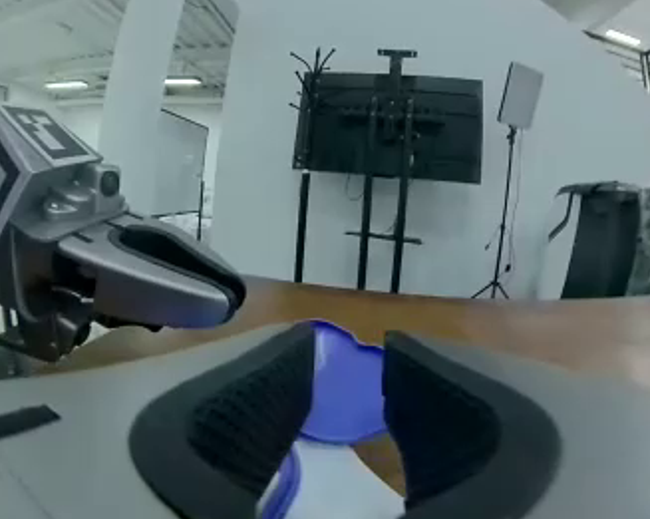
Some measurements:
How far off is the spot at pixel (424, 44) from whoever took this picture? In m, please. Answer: 1.745 metres
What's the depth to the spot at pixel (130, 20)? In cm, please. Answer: 109.4 centimetres
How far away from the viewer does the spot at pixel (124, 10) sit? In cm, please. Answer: 199.0 centimetres
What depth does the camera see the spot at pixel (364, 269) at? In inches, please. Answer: 68.7 inches
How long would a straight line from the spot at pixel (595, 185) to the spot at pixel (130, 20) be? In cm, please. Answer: 269.5 centimetres
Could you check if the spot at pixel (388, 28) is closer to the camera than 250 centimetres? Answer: Yep
